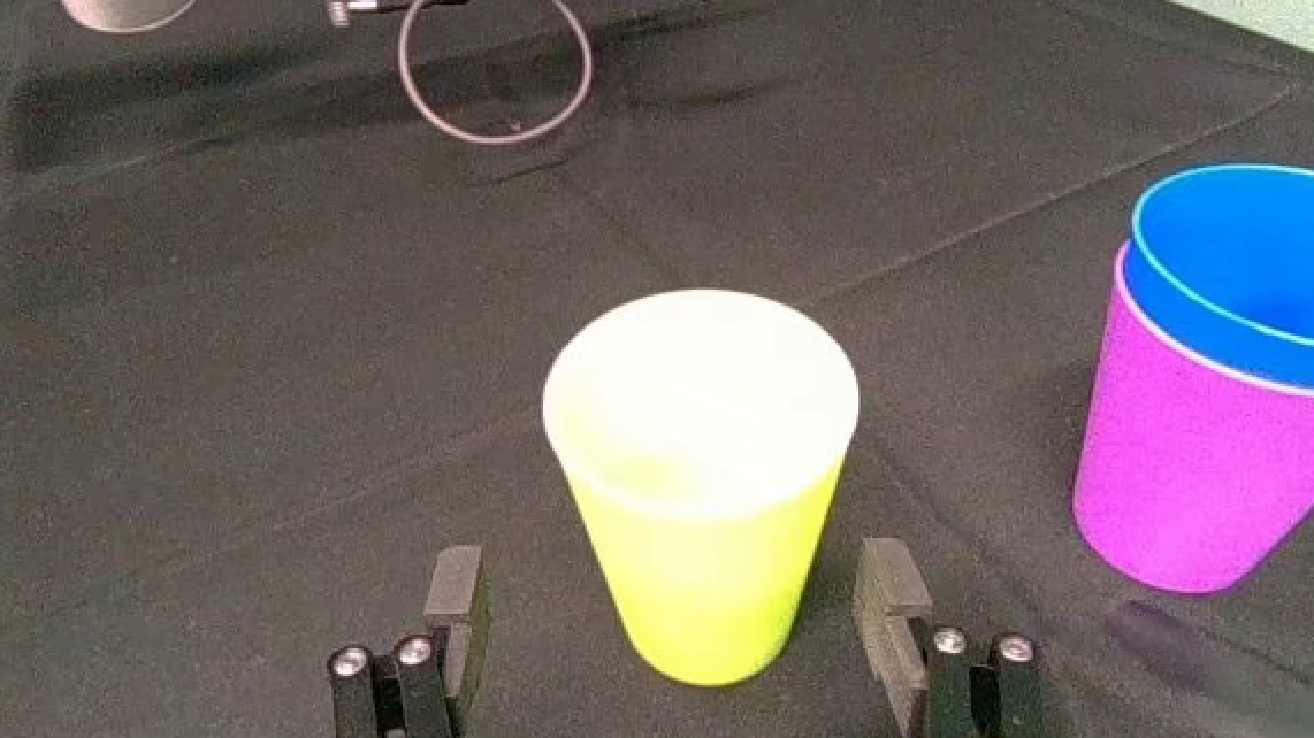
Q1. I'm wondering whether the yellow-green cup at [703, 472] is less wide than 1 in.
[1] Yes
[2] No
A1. 2

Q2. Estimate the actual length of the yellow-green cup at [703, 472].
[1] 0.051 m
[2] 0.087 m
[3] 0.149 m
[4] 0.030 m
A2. 2

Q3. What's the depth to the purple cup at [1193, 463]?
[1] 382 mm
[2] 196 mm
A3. 2

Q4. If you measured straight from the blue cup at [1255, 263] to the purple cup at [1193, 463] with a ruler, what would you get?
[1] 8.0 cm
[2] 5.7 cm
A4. 2

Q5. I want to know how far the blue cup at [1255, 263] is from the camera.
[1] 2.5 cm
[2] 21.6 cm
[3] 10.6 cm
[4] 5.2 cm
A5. 2

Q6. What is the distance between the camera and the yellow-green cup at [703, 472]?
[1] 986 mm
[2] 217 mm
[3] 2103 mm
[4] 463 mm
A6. 2

